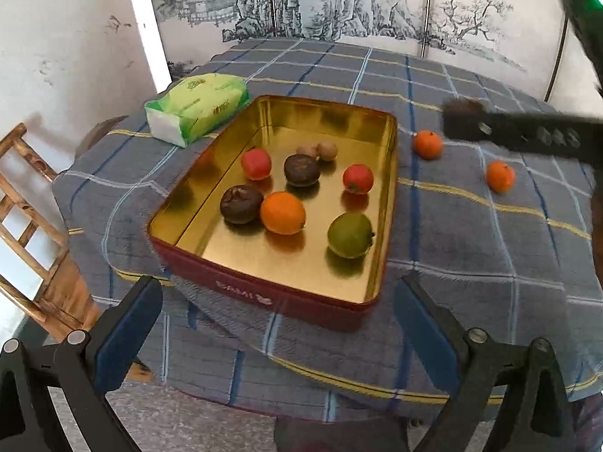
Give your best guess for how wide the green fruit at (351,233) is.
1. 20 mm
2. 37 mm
2
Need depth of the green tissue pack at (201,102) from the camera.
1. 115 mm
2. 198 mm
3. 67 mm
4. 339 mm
4
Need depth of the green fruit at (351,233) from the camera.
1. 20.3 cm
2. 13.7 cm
1
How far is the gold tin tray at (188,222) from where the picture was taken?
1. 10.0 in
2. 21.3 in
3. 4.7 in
1
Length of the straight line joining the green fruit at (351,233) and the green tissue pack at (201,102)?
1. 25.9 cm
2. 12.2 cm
1
